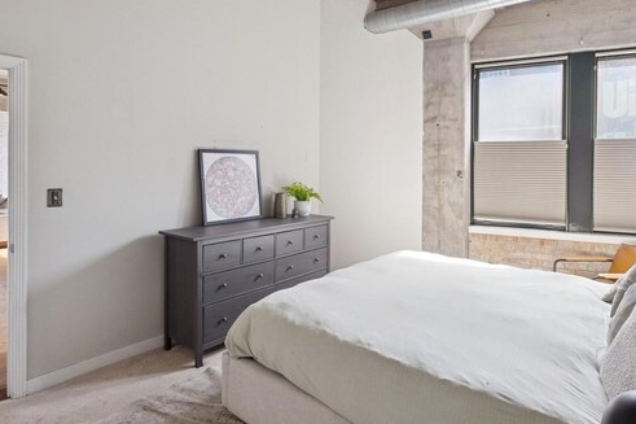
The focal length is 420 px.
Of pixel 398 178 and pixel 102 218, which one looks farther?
pixel 398 178

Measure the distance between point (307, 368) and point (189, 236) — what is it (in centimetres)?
153

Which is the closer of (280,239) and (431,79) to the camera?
(280,239)

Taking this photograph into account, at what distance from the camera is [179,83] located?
3408 mm

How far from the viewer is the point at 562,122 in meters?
4.32

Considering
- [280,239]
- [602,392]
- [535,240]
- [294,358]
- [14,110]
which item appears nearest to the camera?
[602,392]

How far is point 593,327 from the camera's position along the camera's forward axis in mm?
1904

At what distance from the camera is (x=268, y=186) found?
4325 millimetres

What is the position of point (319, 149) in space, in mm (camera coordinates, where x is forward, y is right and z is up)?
(4907, 21, 735)

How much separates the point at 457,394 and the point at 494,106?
13.3 feet

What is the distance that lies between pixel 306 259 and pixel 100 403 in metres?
1.93

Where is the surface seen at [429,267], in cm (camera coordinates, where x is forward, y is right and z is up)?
(291, 77, -38)

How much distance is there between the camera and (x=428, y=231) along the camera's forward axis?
4655 millimetres

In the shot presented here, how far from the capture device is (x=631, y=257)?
3.46m

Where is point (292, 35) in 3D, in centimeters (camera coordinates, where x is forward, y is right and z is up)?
(443, -27, 189)

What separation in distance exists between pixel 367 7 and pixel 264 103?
1734 mm

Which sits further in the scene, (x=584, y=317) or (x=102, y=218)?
(x=102, y=218)

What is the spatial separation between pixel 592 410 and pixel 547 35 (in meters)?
4.10

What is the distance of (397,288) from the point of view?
2.46m

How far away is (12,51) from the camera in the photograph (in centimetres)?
255

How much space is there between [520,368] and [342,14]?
430cm

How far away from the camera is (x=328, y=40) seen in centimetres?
479

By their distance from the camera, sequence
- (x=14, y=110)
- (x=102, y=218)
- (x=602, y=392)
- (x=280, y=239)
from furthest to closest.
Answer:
(x=280, y=239) → (x=102, y=218) → (x=14, y=110) → (x=602, y=392)
